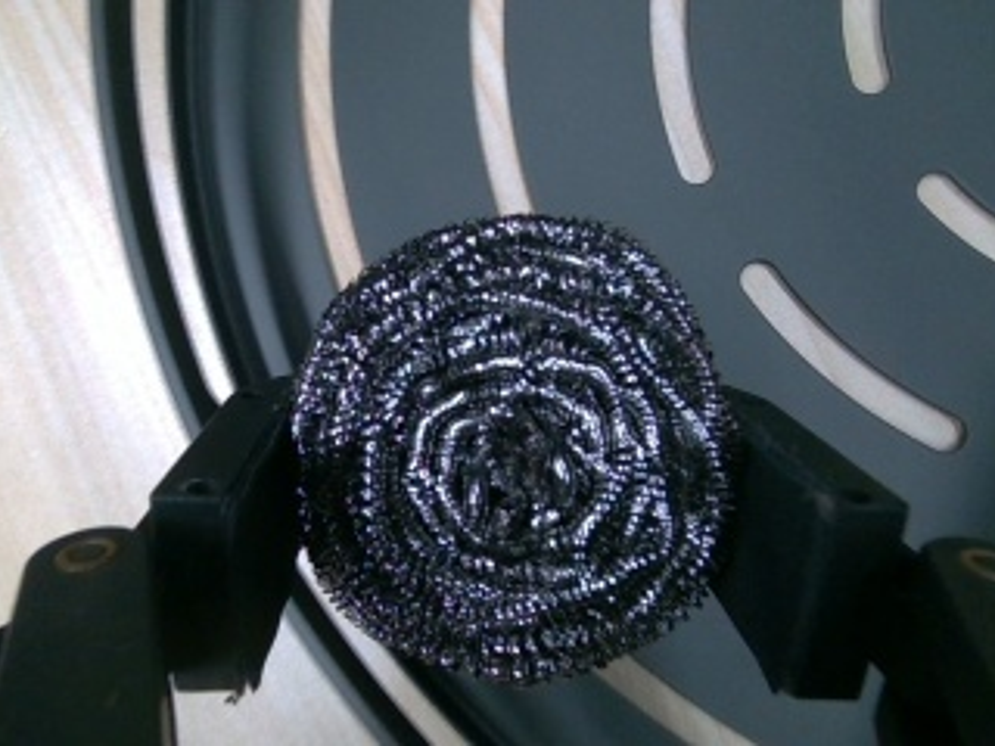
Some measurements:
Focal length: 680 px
> How wide does the hand have to open to take the round steel wool scourer? (Unit: inches) Round it.
2 in
